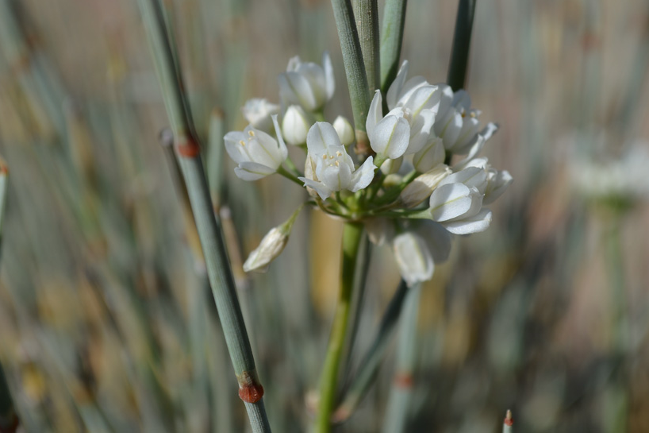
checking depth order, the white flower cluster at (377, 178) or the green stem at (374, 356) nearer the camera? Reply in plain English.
Between the white flower cluster at (377, 178) and the green stem at (374, 356), the one that comes first in depth is the white flower cluster.
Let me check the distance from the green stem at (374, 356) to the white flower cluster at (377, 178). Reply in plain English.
The white flower cluster at (377, 178) lies at a distance from the green stem at (374, 356) of about 1.4 in.
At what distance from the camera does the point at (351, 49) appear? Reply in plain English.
In camera coordinates, the point at (351, 49) has a depth of 4.0 in.
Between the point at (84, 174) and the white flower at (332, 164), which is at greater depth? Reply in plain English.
Of the point at (84, 174) and the white flower at (332, 164), the more remote from the camera is the point at (84, 174).
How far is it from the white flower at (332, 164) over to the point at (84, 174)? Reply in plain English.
The estimated distance from the point at (84, 174) to the white flower at (332, 164) is 3.6 in.
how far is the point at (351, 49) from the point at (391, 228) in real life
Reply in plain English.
A straight line from the point at (391, 228) to the point at (351, 49) would be 1.1 in long.
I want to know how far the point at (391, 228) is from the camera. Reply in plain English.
The point at (391, 228) has a depth from the camera of 4.6 in.
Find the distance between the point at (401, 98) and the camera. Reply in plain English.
The point at (401, 98) appears at a camera distance of 4.3 in.
